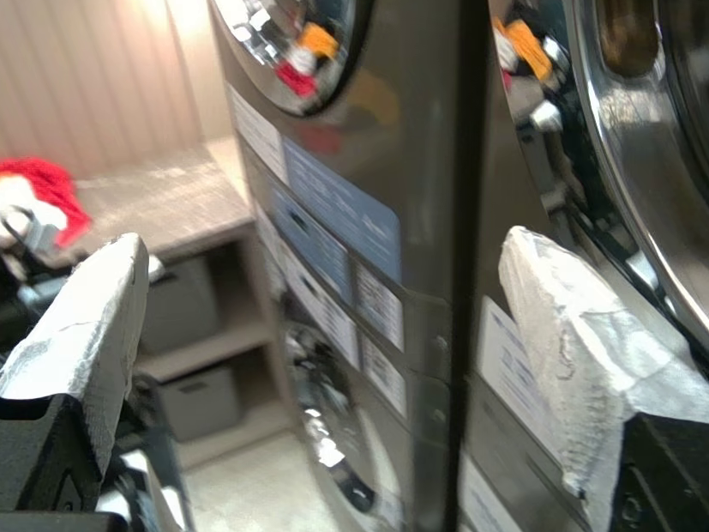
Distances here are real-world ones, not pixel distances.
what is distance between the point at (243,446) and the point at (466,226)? The direct distance between the point at (243,446) and the point at (466,226) works out to 1.32 meters.
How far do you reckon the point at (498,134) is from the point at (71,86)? Taking depth into account, the point at (498,134) and the point at (71,86) are 1.22 meters apart.
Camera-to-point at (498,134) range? By my estimate, the point at (498,134) is 0.40 meters from the camera.
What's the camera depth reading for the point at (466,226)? By my estimate, the point at (466,226) is 0.56 meters from the camera.
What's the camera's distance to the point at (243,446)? The camera depth at the point at (243,446) is 1.67 meters.
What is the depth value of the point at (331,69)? From the lens, the point at (331,69) is about 0.56 meters away.
